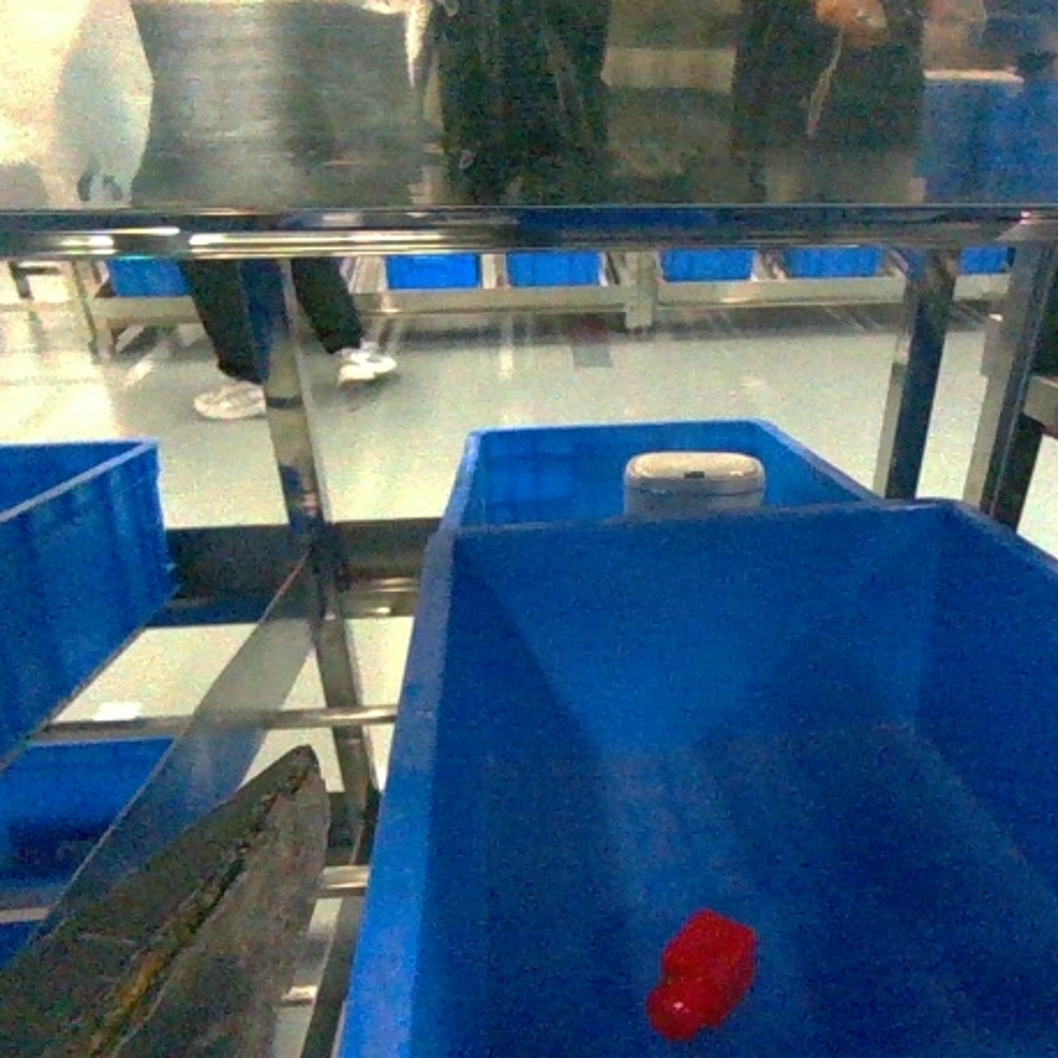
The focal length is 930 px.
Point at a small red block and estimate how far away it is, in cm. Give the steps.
Location: (703, 973)
Opposite edges: (671, 1040), (731, 921)
Size in the image = √((731 − 671)² + (1040 − 921)²) = 133 px
Actual size ≈ 6.0 cm
Depth = focal length × actual size / size in the image = 930 × 6.0 / 133 = 42.0 cm
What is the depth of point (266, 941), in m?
0.09
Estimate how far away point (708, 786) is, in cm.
61.0
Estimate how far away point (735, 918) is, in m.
0.50
